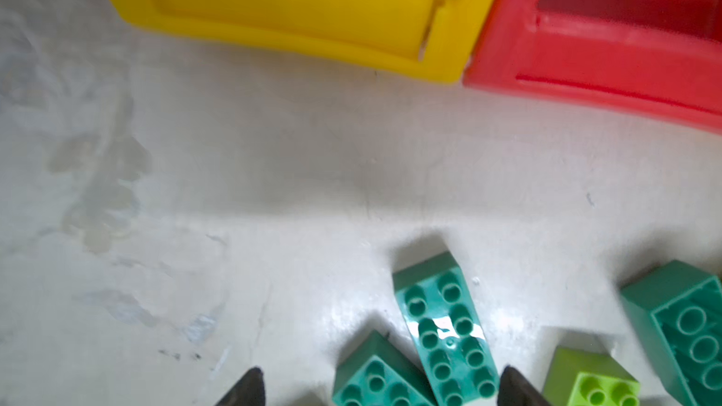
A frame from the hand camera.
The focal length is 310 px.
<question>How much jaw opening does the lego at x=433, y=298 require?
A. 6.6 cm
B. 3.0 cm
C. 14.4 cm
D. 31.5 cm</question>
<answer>B</answer>
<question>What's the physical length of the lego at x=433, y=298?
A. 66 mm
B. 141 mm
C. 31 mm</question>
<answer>A</answer>
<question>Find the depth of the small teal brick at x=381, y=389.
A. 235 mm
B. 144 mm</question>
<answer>B</answer>
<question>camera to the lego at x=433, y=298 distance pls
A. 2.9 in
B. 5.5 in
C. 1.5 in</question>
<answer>B</answer>
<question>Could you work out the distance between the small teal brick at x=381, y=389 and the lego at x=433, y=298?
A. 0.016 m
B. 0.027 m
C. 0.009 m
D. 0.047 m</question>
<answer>D</answer>
